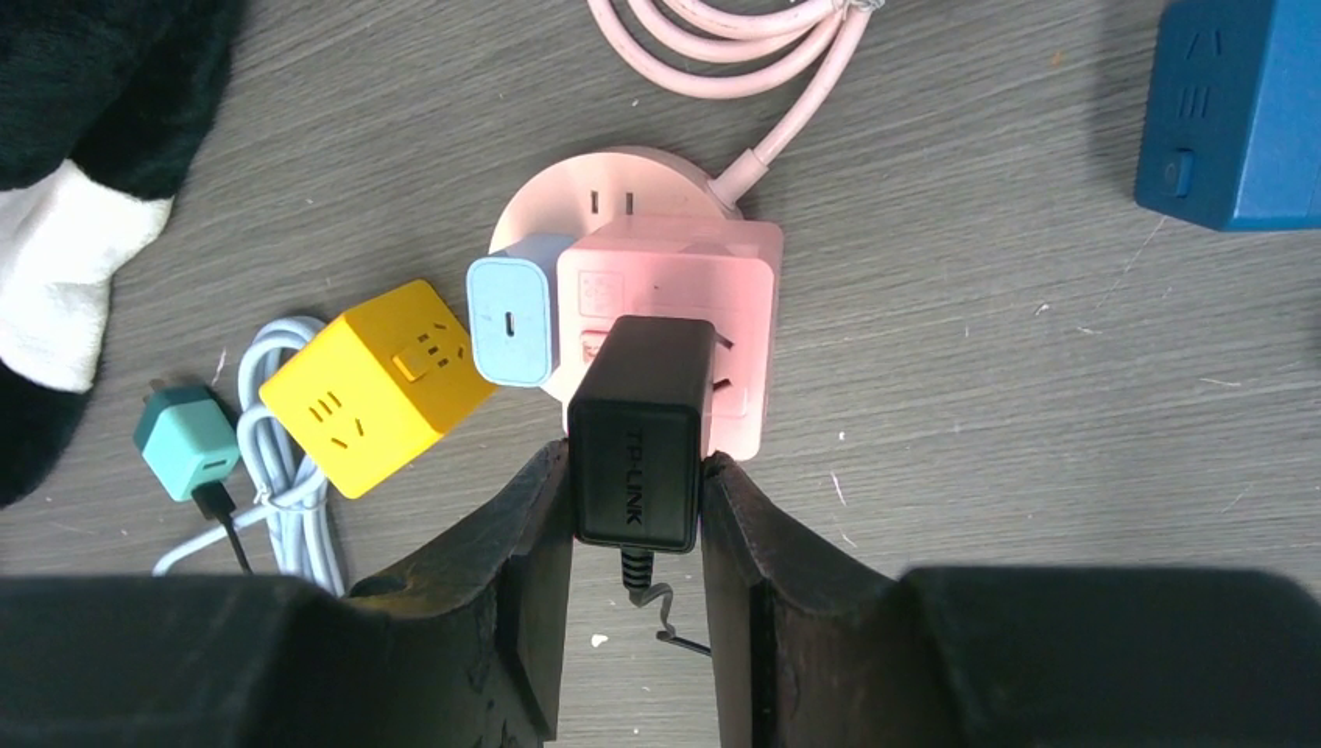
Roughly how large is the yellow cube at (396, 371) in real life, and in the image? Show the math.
Physical span ≈ 8.0 cm
Endpoints: (303, 446), (458, 322)
Span in pixels = √((458 − 303)² + (446 − 322)²) = 198 px
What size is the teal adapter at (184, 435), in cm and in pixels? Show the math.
Physical span ≈ 5.2 cm
Endpoints: (156, 391), (213, 482)
Span in pixels = √((213 − 156)² + (482 − 391)²) = 107 px
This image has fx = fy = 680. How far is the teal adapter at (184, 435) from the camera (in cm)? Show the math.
Depth = focal length × physical span ÷ span in pixels = 680 × 5.2 ÷ 107 = 33.0 cm
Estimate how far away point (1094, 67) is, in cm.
21.0
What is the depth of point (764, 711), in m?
0.077
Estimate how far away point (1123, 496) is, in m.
0.257
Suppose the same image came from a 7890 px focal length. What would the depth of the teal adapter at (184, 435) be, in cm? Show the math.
Depth = focal length × physical span ÷ span in pixels = 7890 × 5.2 ÷ 107 = 383.4 cm
